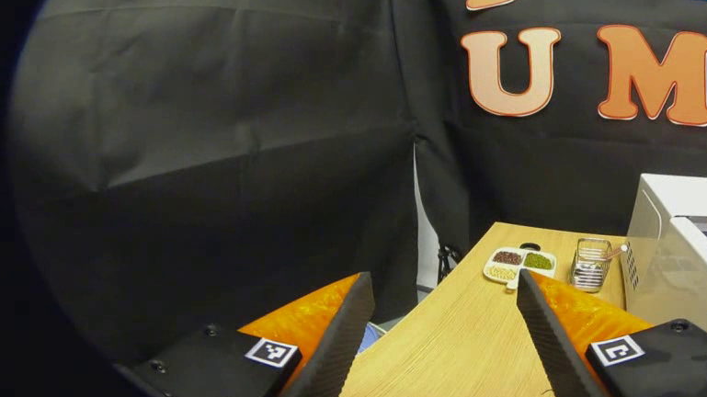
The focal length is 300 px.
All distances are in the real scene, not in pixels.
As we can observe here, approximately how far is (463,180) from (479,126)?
0.871 feet

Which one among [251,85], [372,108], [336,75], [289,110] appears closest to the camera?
[251,85]

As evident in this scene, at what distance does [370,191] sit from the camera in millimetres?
923

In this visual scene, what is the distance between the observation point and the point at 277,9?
618 millimetres

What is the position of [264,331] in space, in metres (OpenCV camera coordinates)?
(-0.039, 0.060, 0.104)

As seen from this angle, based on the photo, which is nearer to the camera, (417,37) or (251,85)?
(251,85)

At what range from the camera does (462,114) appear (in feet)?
2.990

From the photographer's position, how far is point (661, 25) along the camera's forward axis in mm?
308

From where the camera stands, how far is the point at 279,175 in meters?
0.695

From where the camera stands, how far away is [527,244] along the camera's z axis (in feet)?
2.199

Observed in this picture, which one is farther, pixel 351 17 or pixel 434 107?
pixel 434 107

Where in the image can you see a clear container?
(592, 263)

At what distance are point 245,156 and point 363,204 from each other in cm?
41.5

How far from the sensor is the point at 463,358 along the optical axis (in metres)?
0.379

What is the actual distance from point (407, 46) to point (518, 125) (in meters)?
0.530

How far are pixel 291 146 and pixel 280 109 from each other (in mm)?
105

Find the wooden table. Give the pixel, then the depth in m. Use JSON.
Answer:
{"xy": [450, 367], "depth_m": 0.368}

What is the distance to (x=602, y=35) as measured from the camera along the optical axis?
17.86 inches

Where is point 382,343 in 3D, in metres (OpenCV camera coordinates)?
(0.030, 0.282, 0.450)
